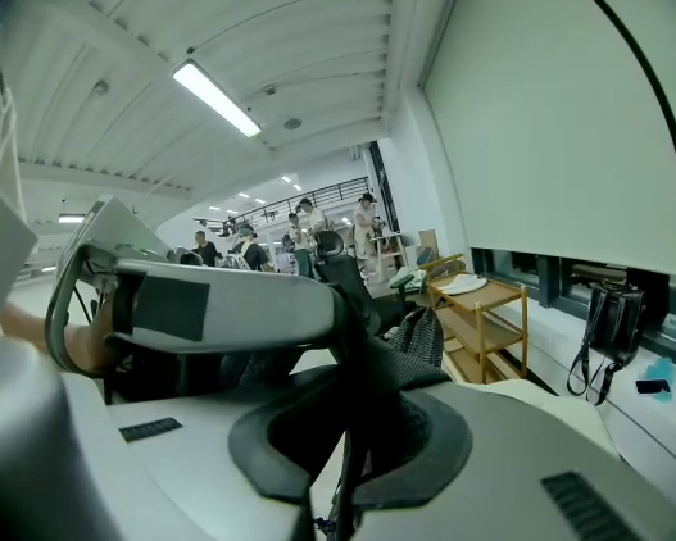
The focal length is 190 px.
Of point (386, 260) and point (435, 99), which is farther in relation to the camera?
point (386, 260)

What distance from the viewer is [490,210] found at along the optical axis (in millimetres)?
1151

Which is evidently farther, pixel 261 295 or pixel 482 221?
pixel 482 221

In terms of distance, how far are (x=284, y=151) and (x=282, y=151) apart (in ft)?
0.071

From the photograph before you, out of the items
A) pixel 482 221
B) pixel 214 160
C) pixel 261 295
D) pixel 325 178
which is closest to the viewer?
pixel 261 295

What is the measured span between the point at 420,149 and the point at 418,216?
909mm

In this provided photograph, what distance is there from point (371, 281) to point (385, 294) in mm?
730

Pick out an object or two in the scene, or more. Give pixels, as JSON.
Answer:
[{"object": "dark strap", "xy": [357, 385]}]

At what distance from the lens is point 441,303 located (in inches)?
53.77

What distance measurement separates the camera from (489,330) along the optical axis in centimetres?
81.3

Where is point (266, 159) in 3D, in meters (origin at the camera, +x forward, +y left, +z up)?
(2.816, 1.183, 1.772)

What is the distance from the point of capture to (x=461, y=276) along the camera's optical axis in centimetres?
99.2

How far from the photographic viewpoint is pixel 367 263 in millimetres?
3175

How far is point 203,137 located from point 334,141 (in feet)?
6.009

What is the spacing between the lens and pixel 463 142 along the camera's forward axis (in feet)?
3.947

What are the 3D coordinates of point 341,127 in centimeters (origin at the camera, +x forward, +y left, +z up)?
(258.9, -2.0, 219.9)

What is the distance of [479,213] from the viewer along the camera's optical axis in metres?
1.321

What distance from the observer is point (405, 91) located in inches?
59.21
